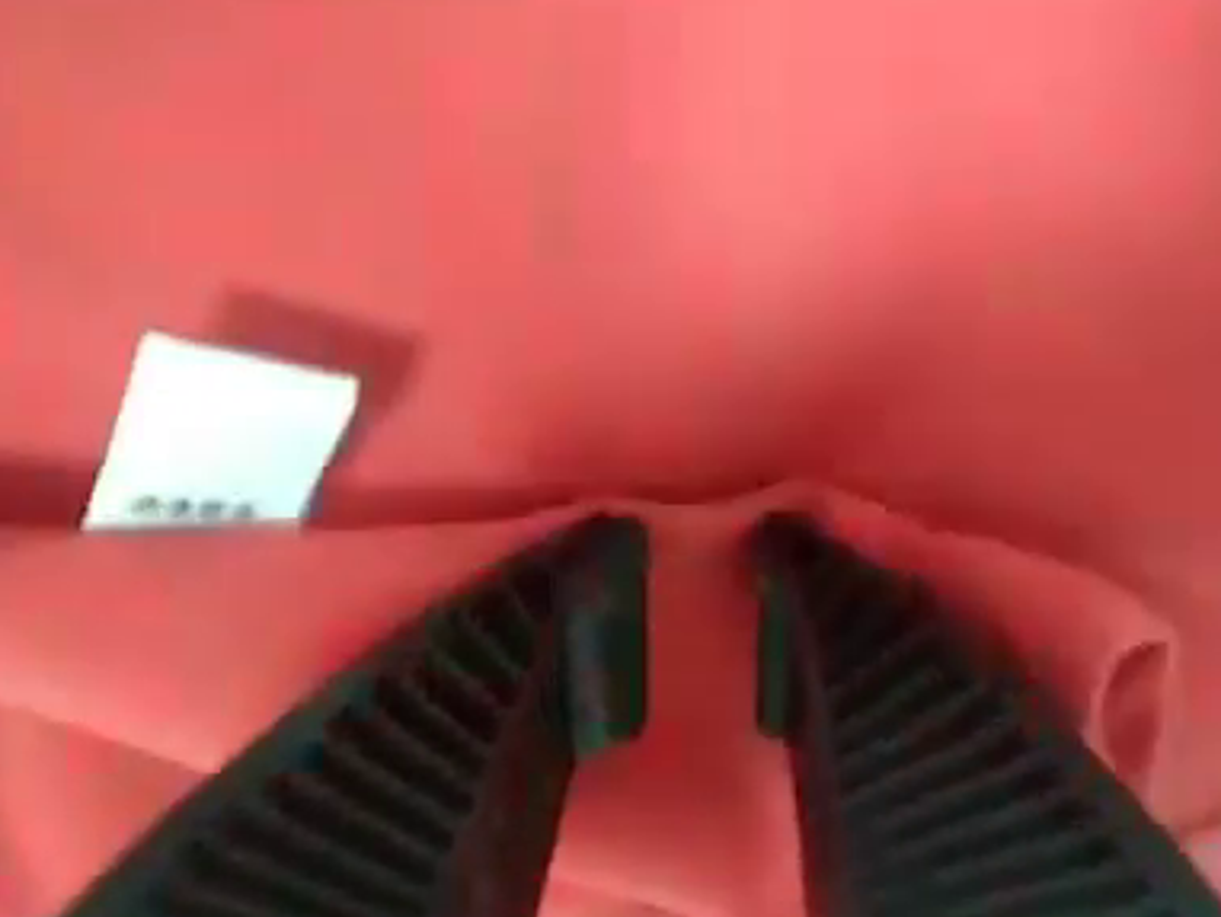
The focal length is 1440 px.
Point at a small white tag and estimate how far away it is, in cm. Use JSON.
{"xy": [222, 432], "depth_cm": 11.9}
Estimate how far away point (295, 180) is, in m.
0.115
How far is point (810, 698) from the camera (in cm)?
10.3
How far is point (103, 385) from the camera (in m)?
0.120
